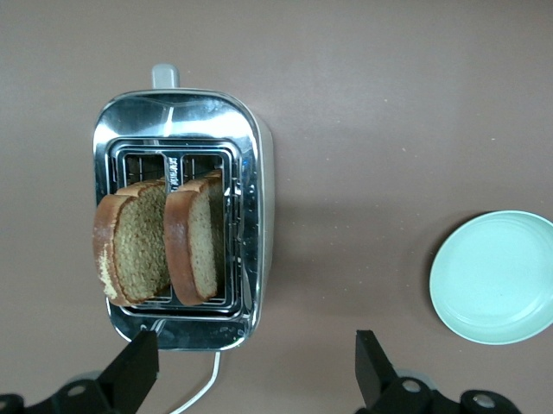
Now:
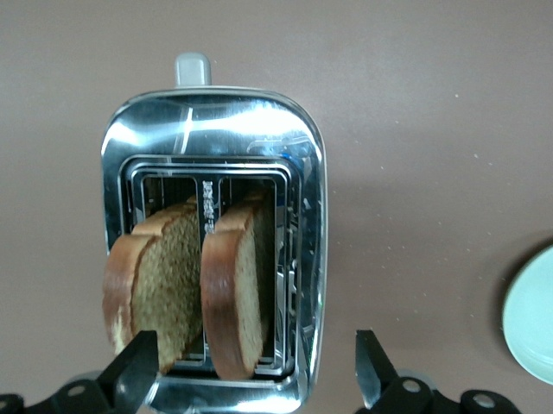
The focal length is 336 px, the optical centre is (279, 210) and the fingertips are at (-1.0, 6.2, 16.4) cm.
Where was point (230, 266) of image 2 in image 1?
[185, 213]
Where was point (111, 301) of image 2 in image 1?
[98, 240]
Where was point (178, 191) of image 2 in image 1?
[154, 171]
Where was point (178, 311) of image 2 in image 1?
[151, 260]
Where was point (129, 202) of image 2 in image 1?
[114, 174]
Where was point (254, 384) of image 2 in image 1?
[209, 318]
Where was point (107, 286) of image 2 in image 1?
[96, 229]
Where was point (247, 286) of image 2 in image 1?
[201, 234]
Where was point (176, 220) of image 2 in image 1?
[150, 188]
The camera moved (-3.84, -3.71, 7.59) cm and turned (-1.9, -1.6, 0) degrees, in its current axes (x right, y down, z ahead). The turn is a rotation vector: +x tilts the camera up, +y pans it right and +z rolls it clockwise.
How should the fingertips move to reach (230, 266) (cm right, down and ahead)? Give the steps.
Same point in image 1: (185, 213)
Lens distortion: small
With the camera's turn undone = (185, 213) rotated by (1.9, 1.6, 0) degrees = (195, 202)
Disparity in y = 202 − 266 = -64 px
Pixels from centre = 202 − 210 = -8 px
Depth = (focal length × move down − pixels from centre × move ahead) ÷ disparity = (336 × (-3.71) − (-8) × 7.59) ÷ (-64) = (-1246.56 − (-60.72)) ÷ (-64) = -1185.84 ÷ (-64) = 18.5 cm
Right of the camera = (x − centre x) × depth ÷ focal length = (230 − 279) × 18.5 ÷ 336 = -2.7 cm
Down from the camera = (y − centre y) × depth ÷ focal length = (266 − 210) × 18.5 ÷ 336 = 3.1 cm
From the fingertips = (right, down, depth) − fingertips = (-2.7, 3.1, 18.5) − (-1.0, 6.2, 16.4) = (-1.7, -3.1, 2.1) cm
Between the fingers? no
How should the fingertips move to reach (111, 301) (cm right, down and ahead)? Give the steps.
Same point in image 1: (98, 240)
Lens distortion: small
With the camera's turn undone = (98, 240) rotated by (1.9, 1.6, 0) degrees = (110, 228)
Disparity in y = 228 − 301 = -73 px
Pixels from centre = 228 − 210 = 18 px
Depth = (focal length × move down − pixels from centre × move ahead) ÷ disparity = (336 × (-3.71) − 18 × 7.59) ÷ (-73) = (-1246.56 − 136.62) ÷ (-73) = -1383.18 ÷ (-73) = 18.9 cm
Right of the camera = (x − centre x) × depth ÷ focal length = (111 − 279) × 18.9 ÷ 336 = -9.4 cm
Down from the camera = (y − centre y) × depth ÷ focal length = (301 − 210) × 18.9 ÷ 336 = 5.1 cm
From the fingertips = (right, down, depth) − fingertips = (-9.4, 5.1, 18.9) − (-1.0, 6.2, 16.4) = (-8.4, -1.1, 2.5) cm
Between the fingers? no
